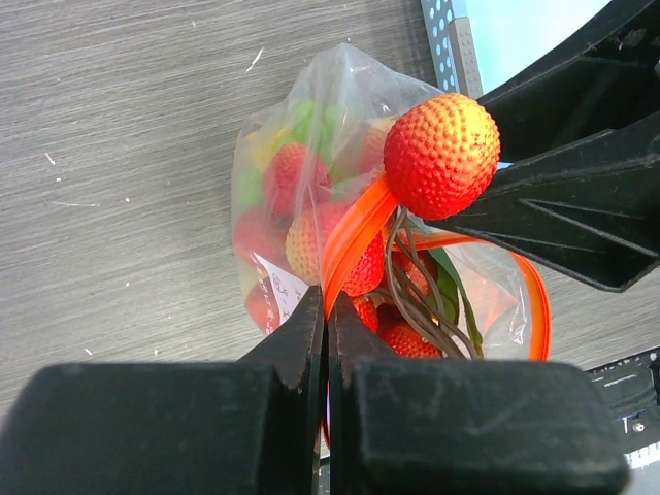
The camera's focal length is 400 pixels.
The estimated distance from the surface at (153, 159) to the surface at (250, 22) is 14 cm.
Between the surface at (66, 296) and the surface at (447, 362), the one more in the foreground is the surface at (447, 362).
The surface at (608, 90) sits 16 cm from the camera.
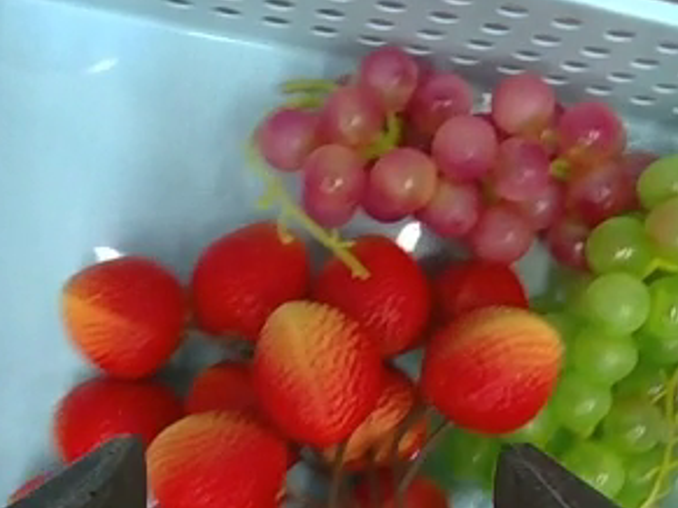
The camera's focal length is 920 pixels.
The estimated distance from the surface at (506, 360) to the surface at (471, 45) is 10 cm.
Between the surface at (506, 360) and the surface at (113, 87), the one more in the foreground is the surface at (506, 360).
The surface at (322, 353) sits 23 cm from the camera.
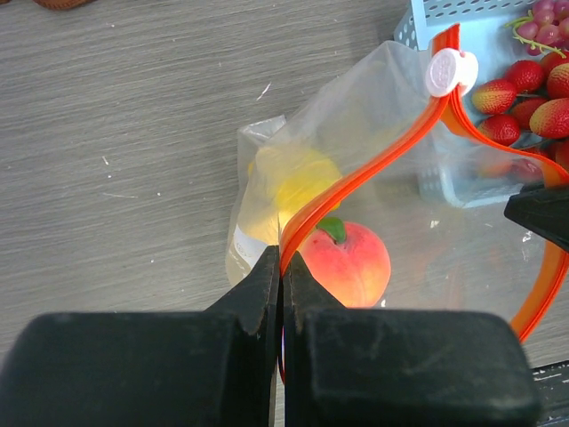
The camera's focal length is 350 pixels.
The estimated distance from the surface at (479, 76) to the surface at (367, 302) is 30 cm.
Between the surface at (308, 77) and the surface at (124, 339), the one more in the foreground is the surface at (124, 339).
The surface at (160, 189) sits 38 cm from the camera.
